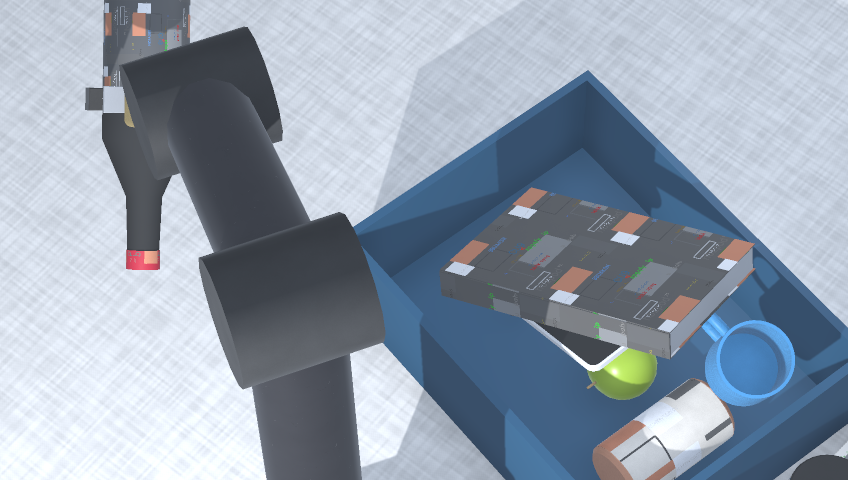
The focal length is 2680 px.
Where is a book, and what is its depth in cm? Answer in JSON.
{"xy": [599, 272], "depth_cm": 240.8}
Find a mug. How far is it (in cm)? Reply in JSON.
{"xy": [747, 360], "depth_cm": 245.4}
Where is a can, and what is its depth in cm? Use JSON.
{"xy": [667, 436], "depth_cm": 243.3}
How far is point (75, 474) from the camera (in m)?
2.496
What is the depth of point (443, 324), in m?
2.572
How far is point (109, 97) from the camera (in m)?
2.258
